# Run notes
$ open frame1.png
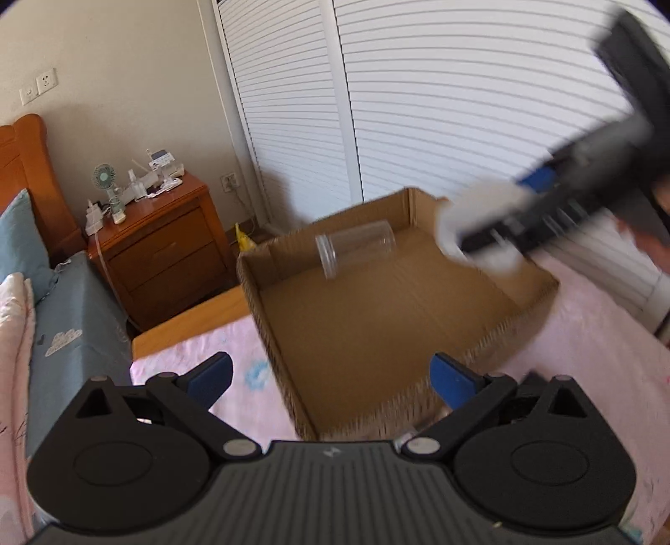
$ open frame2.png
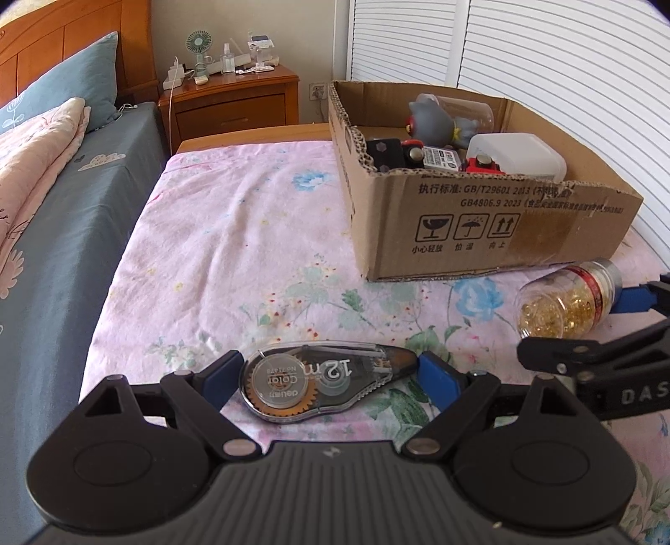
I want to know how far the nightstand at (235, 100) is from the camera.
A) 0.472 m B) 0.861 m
B
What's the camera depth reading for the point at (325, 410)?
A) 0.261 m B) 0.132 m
B
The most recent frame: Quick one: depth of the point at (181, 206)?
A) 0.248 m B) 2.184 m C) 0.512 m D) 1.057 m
A
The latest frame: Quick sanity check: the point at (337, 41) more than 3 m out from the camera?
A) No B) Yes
A
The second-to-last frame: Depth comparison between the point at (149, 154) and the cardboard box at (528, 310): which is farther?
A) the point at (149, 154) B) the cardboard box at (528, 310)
A
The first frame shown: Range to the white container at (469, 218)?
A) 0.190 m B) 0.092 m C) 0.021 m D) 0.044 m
A
